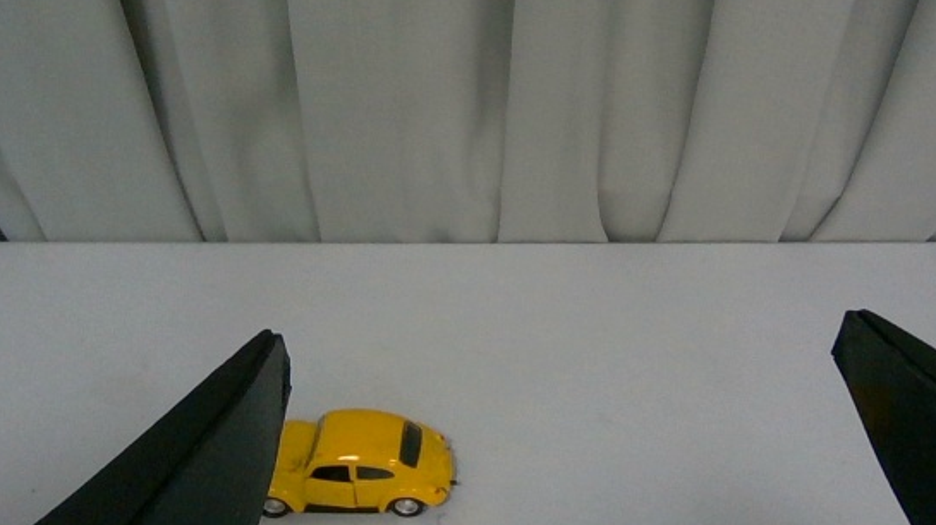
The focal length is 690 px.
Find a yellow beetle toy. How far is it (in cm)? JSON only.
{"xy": [359, 462], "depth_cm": 33.9}
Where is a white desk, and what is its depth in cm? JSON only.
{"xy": [701, 330], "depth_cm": 49.2}
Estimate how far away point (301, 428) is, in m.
0.370
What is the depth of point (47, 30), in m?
0.458
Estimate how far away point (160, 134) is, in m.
0.524
